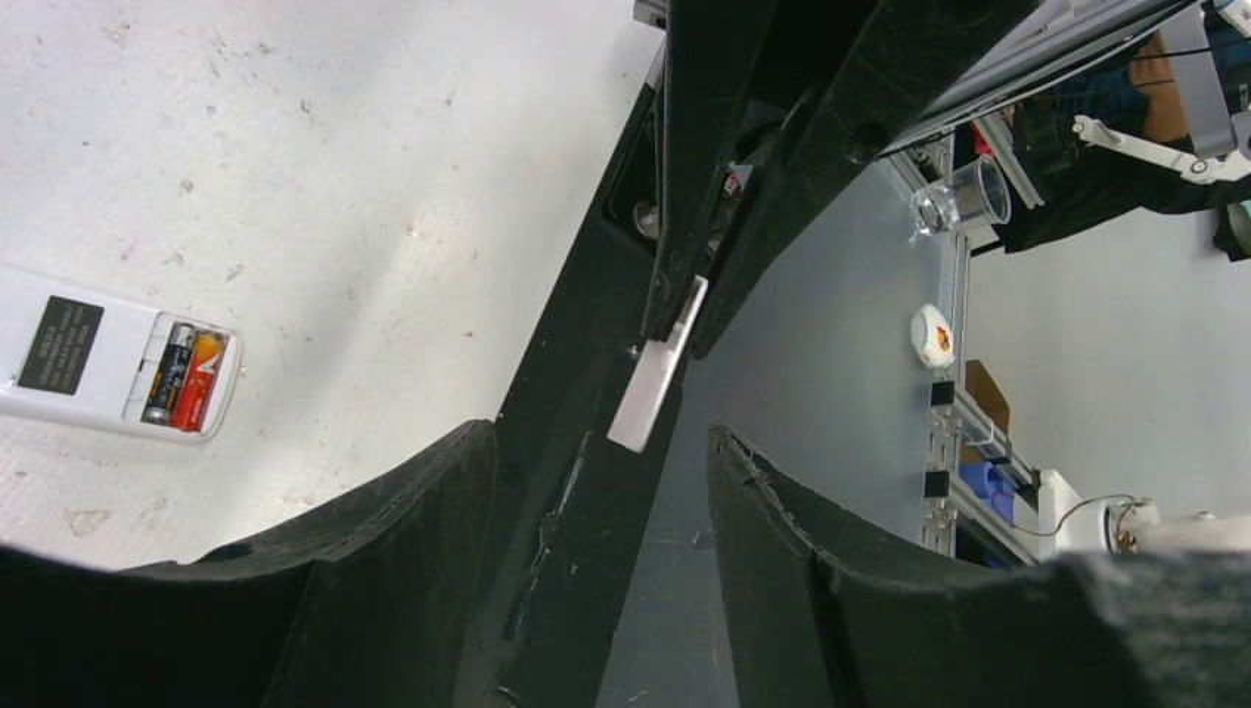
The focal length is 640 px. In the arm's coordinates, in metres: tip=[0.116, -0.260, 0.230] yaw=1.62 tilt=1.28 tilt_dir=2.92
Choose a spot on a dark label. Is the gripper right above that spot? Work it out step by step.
Dark label: at (58, 353)
Where the gripper would land: (319, 492)
Gap right in the image: about -0.108 m
Gap up in the image: about 0.045 m
Image right, in the arm's axes = (cos(yaw), sin(yaw)) = (cos(1.62), sin(1.62)) = (-0.049, 0.999)
Image up, in the arm's axes = (-sin(yaw), cos(yaw)) = (-0.999, -0.049)
Move = gap right * image right + gap up * image up = -0.108 * (-0.049, 0.999) + 0.045 * (-0.999, -0.049) = (-0.040, -0.110) m
Target = tip + move = (0.116, -0.260) + (-0.040, -0.110) = (0.076, -0.370) m
Distance to move = sqrt((-0.040)^2 + (-0.110)^2) = 0.117 m
Lined up (within 0.02 m)? 0.117 >= 0.02, so no
